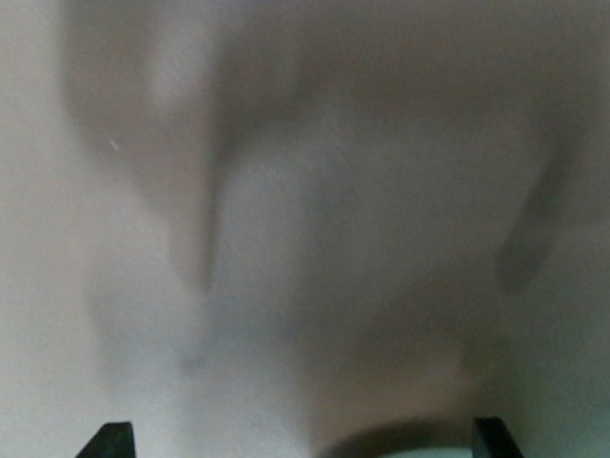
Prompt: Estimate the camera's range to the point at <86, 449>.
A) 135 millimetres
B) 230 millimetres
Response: A)

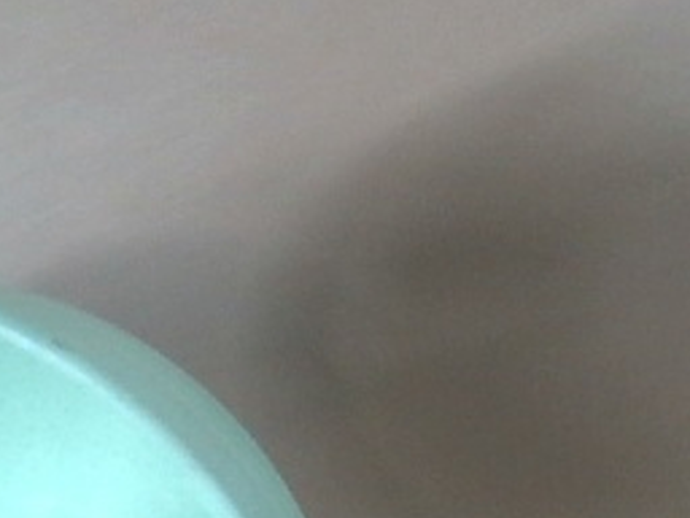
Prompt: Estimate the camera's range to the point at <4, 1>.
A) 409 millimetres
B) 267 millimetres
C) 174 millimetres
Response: B)

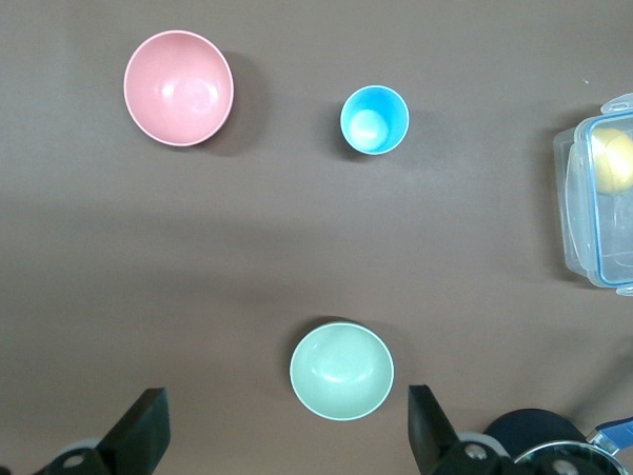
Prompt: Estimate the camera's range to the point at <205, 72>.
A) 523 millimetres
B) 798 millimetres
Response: A)

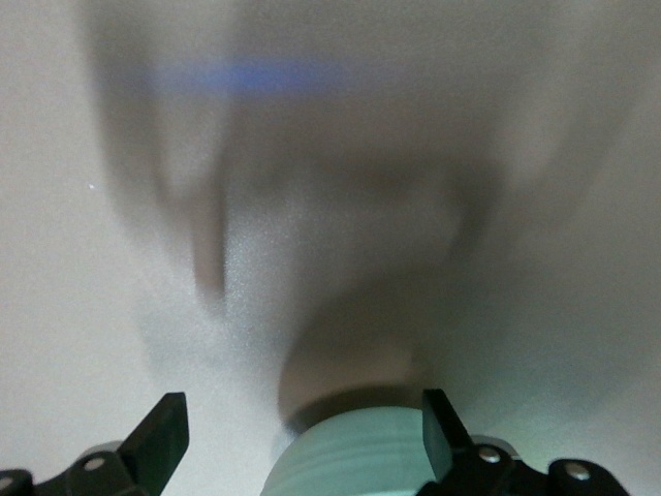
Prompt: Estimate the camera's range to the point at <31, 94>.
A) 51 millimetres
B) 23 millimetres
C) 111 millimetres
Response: C)

